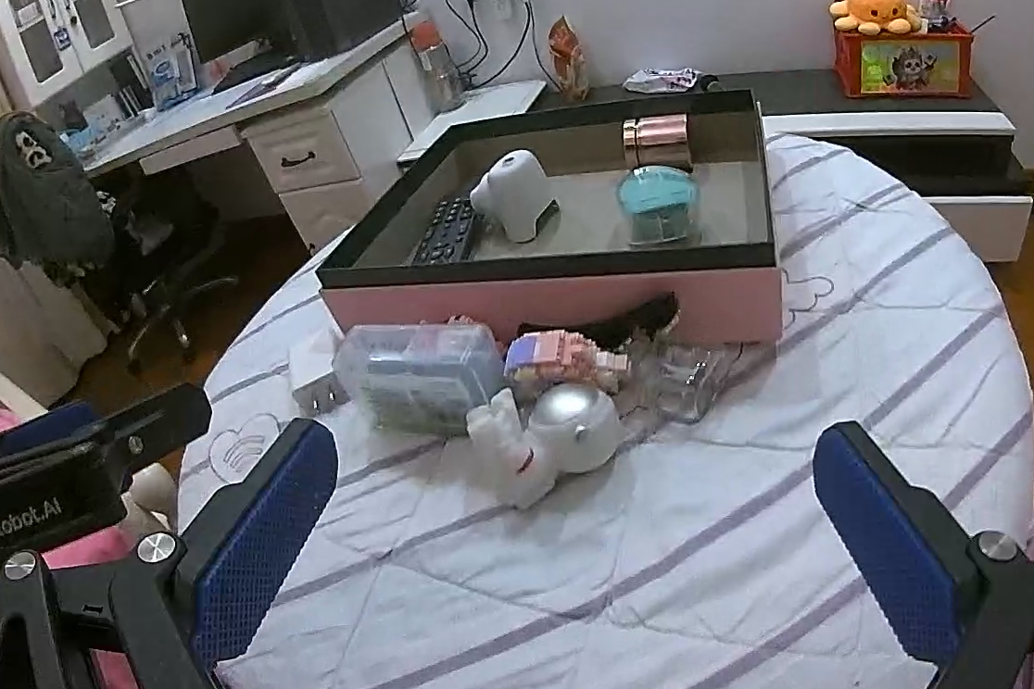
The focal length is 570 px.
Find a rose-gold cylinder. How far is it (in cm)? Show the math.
Pixel: (656, 138)
Edge pixels: (624, 147), (688, 142)
Size in pixels = √((688 - 624)² + (147 - 142)²) = 64 px
Real size ≈ 5.1 cm
Depth = focal length · real size / size in pixels = 570 · 5.1 / 64 = 45.4 cm
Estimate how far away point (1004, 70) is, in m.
1.181
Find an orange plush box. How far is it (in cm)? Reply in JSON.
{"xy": [934, 63], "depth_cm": 106.3}
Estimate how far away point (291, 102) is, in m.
1.146
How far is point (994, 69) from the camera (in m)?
1.192
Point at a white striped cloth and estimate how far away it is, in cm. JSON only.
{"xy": [662, 648], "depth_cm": 18.6}
